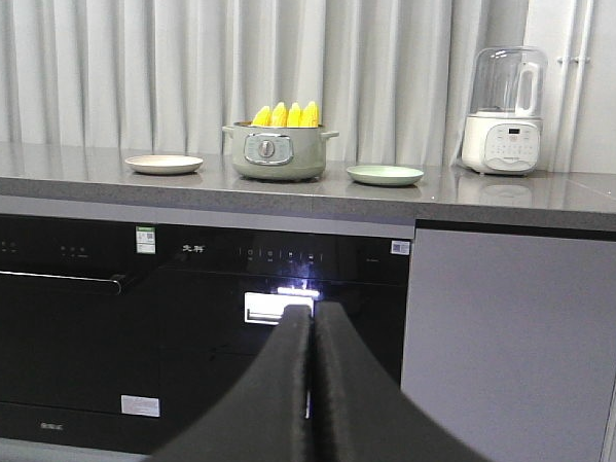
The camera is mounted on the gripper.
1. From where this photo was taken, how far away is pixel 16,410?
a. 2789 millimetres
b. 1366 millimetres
b. 1366 millimetres
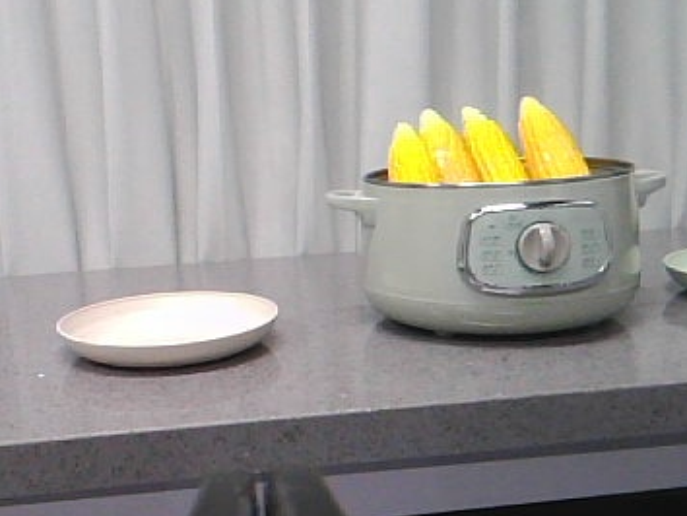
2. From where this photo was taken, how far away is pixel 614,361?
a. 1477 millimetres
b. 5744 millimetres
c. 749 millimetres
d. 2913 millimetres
c. 749 millimetres
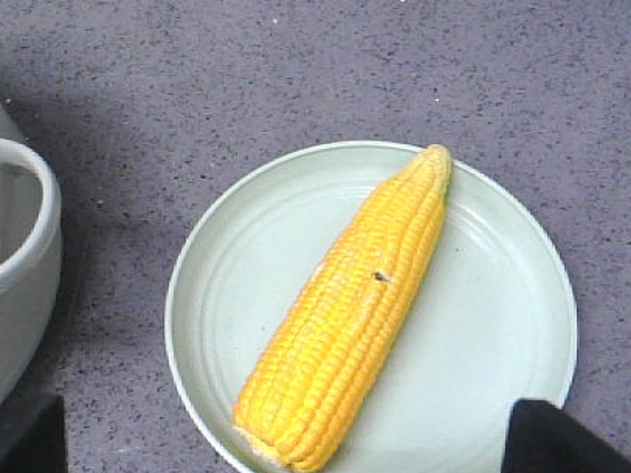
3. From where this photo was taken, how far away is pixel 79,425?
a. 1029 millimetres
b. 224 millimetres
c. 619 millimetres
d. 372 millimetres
d. 372 millimetres
